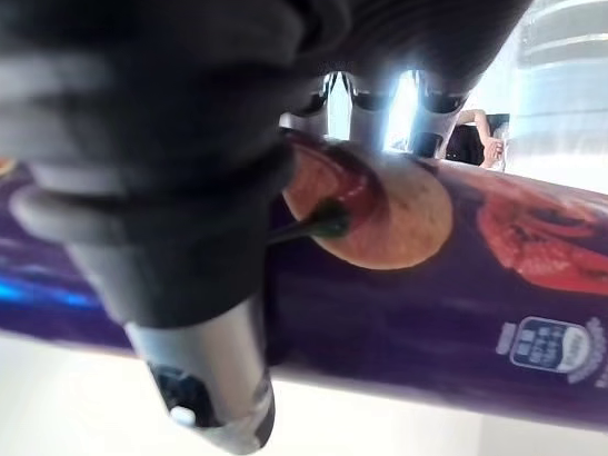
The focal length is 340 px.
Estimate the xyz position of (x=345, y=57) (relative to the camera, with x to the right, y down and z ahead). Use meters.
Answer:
(0.009, -0.037, 0.074)

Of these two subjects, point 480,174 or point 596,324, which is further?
point 480,174

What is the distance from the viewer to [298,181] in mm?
90

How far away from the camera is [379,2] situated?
0.061m

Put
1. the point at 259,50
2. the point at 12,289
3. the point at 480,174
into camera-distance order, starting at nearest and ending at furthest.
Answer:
1. the point at 259,50
2. the point at 12,289
3. the point at 480,174

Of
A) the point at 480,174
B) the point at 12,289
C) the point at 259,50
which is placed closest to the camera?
the point at 259,50

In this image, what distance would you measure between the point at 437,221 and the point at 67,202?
80 millimetres

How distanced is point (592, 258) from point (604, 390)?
0.108 ft

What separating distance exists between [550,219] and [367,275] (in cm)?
5.5

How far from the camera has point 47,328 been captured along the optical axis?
82mm

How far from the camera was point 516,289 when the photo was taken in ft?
0.264

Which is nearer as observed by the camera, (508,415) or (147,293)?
(147,293)

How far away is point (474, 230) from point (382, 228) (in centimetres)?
2.5

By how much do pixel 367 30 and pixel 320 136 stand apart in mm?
44

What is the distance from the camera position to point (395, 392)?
0.086 metres

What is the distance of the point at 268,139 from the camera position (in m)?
0.057

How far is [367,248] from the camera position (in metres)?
0.083

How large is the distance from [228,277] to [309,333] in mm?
31

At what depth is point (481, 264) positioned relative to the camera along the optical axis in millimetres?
83

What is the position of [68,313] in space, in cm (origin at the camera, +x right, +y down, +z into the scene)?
(-5.6, 2.0, 8.0)

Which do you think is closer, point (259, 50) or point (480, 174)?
point (259, 50)

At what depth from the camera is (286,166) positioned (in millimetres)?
62

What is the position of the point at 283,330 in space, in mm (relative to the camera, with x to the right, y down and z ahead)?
(-5, 25, 83)
